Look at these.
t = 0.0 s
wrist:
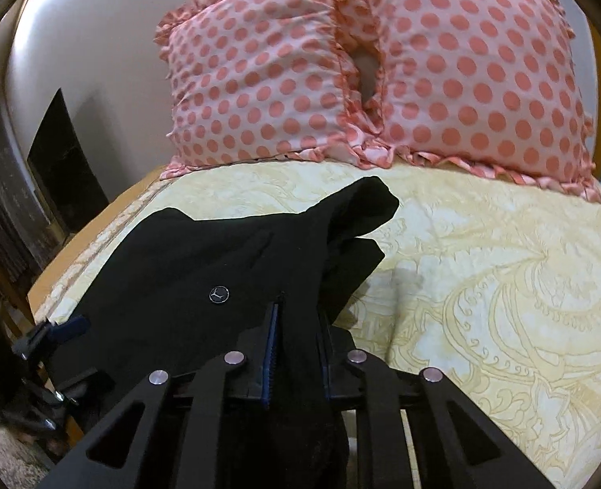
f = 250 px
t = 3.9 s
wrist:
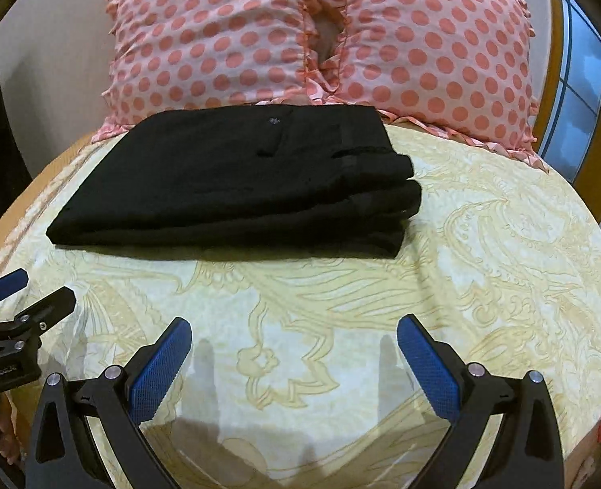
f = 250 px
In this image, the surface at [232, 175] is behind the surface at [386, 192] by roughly 36 millimeters.
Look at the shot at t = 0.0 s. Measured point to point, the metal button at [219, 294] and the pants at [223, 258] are 36 millimeters apart.
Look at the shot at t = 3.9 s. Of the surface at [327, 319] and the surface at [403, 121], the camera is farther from the surface at [403, 121].
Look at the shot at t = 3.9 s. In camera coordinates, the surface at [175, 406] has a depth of 89 millimeters.
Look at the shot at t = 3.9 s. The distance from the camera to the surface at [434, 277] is 133 millimeters.
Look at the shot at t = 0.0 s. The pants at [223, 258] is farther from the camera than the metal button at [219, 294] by 27 millimeters.
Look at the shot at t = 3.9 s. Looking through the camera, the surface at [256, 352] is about 113 millimeters away.
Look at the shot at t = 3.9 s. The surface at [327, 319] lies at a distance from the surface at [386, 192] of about 80 millimeters.
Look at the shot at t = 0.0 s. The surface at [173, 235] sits 230 millimeters from the camera.
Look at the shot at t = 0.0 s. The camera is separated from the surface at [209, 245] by 201 millimeters.
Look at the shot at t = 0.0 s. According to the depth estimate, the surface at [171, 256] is 204 millimeters from the camera.
